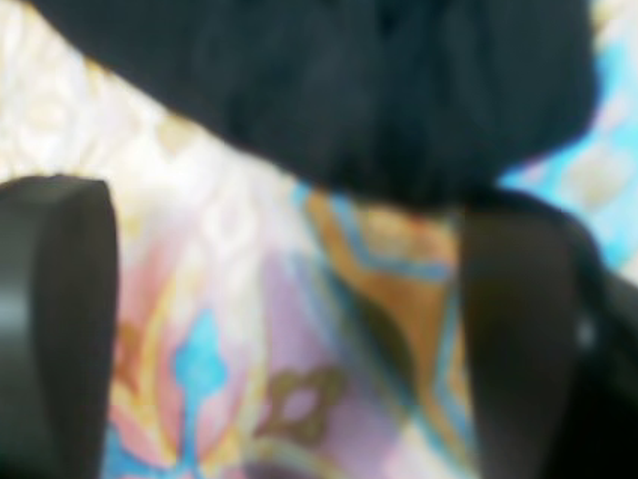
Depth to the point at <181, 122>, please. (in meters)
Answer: Around 0.151 m
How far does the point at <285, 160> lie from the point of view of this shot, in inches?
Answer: Around 5.6 in
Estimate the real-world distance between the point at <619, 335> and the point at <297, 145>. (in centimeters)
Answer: Around 7.3 cm
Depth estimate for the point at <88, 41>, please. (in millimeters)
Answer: Around 159 mm
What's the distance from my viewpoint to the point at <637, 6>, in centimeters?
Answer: Around 12.0 cm
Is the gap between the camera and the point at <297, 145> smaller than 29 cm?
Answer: Yes
